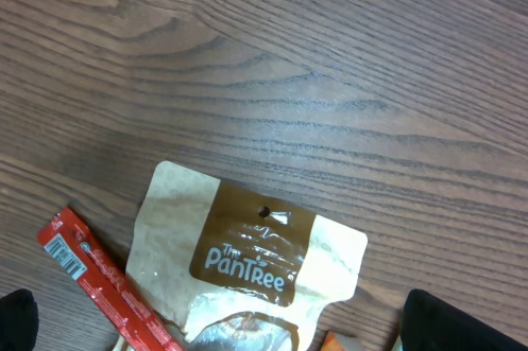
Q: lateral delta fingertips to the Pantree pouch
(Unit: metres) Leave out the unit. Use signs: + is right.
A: +0.018
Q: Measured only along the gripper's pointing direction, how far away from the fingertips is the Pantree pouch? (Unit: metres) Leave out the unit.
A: 0.106
